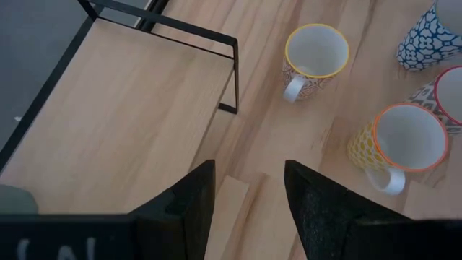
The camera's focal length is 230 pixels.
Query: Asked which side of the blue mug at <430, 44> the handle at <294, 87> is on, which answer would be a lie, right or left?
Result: Right.
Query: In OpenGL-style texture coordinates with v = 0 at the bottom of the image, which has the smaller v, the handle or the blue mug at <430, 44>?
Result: The handle.
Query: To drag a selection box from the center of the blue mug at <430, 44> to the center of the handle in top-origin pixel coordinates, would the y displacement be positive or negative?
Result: Positive.
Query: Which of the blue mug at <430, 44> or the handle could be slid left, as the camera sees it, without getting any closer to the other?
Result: The handle.
